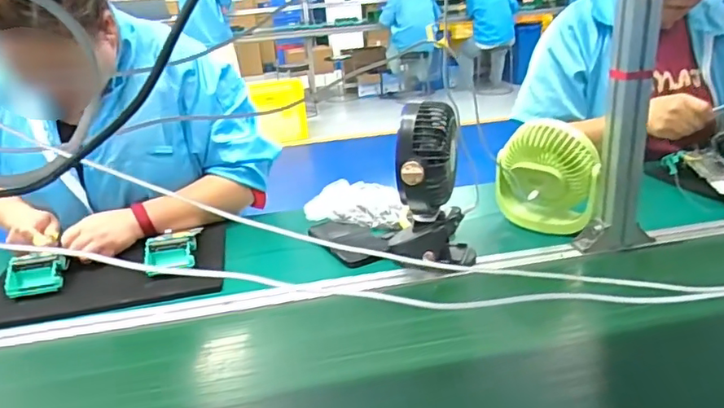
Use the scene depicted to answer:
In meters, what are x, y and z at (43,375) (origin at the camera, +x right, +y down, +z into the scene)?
(-0.613, 0.329, 1.061)

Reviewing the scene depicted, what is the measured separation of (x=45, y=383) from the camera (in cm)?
107.3

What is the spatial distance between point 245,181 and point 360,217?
0.726ft

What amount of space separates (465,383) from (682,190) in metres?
0.535

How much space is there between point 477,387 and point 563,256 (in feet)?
1.134

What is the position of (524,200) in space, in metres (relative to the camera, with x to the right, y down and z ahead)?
(0.267, -0.005, 0.912)

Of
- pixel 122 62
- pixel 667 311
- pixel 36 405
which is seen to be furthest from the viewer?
pixel 36 405

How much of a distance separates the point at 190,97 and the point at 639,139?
739 millimetres

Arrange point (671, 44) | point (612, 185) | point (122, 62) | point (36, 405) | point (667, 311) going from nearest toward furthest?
point (667, 311), point (612, 185), point (122, 62), point (36, 405), point (671, 44)

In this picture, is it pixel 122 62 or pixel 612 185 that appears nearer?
pixel 612 185

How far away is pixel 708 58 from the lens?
1.192 metres

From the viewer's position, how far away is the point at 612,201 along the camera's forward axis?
2.648 ft

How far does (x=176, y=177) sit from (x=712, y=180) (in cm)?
94.8

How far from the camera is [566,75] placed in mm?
1185

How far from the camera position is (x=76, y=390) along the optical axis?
1.101 metres

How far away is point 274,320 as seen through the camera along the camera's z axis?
1173 mm

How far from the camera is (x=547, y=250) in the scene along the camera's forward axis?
87.5 cm

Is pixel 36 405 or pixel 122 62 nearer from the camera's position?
pixel 122 62

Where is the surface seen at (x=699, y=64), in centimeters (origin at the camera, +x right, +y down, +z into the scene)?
(72.6, -30.0, 119.7)

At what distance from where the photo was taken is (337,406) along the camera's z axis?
3.831 ft

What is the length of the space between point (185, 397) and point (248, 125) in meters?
0.609

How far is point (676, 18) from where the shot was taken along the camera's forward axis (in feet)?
3.801

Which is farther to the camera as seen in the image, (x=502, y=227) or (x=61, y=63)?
(x=502, y=227)
